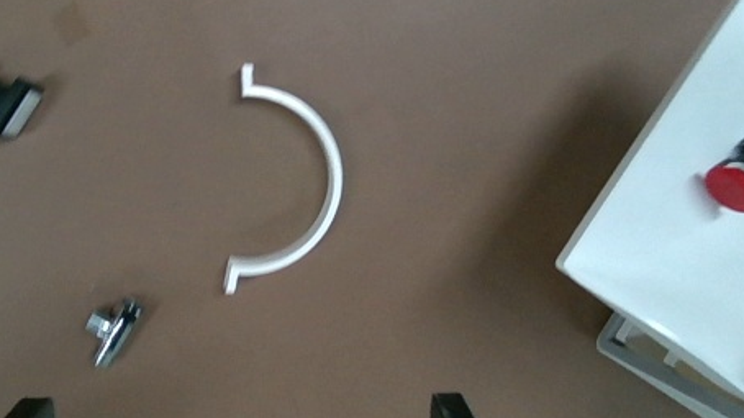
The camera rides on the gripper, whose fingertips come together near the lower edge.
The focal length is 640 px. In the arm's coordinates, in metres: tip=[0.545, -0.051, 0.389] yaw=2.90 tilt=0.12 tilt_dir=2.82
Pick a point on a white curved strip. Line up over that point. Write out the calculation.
White curved strip: at (240, 264)
Going straight down, the gripper lands at: (222, 198)
Offset right in the picture: about 0.013 m
Offset up in the picture: about -0.057 m
Picture right, in the arm's axes = (cos(yaw), sin(yaw)) = (cos(2.90), sin(2.90)) = (-0.971, 0.239)
Picture up, in the arm's axes = (-sin(yaw), cos(yaw)) = (-0.239, -0.971)
Move = offset right * picture right + offset up * picture up = 0.013 * (-0.971, 0.239) + (-0.057) * (-0.239, -0.971) = (0.001, 0.058) m
Goal = tip + move = (0.545, -0.051) + (0.001, 0.058) = (0.546, 0.007) m
Length of the move = sqrt(0.001^2 + 0.058^2) = 0.058 m
Lined up before moving (within 0.02 m)? 0.058 >= 0.02, so no
